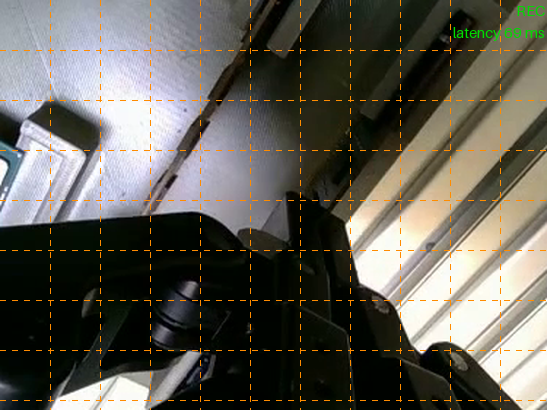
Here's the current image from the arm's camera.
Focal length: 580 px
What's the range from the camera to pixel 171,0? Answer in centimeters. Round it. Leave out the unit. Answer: 15
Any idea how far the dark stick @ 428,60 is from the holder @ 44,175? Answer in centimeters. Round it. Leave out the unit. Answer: 10
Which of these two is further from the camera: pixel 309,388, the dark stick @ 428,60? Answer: dark stick @ 428,60
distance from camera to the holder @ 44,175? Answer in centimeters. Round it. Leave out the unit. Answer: 15
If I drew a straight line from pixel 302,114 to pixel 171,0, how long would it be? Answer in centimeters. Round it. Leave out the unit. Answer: 4
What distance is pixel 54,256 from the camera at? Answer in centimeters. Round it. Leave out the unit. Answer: 9
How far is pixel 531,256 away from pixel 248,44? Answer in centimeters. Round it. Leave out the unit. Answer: 11
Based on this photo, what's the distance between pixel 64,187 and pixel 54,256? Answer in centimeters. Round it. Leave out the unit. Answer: 8
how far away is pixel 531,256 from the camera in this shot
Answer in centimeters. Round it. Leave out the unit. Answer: 18
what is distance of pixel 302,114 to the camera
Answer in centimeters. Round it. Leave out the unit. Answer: 16
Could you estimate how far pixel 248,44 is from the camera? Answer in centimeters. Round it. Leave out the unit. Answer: 15
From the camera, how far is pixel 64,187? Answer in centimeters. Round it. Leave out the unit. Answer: 16
